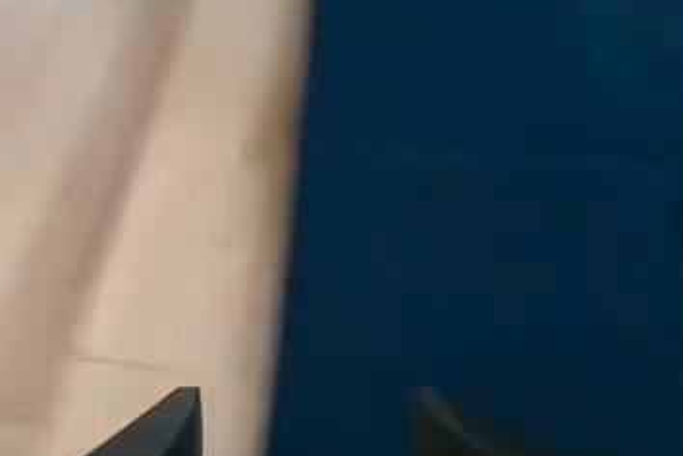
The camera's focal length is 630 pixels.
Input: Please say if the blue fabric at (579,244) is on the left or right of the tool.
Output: right
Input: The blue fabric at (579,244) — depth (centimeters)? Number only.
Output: 17.8
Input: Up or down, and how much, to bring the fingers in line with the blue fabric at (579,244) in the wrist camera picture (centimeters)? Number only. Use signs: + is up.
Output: +0.9
